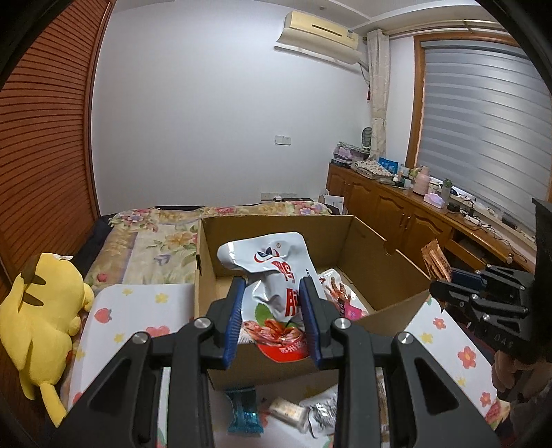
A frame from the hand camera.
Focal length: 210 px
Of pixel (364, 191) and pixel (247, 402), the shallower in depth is pixel (247, 402).
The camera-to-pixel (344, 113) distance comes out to 2.03m.
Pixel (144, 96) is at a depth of 1.35m.
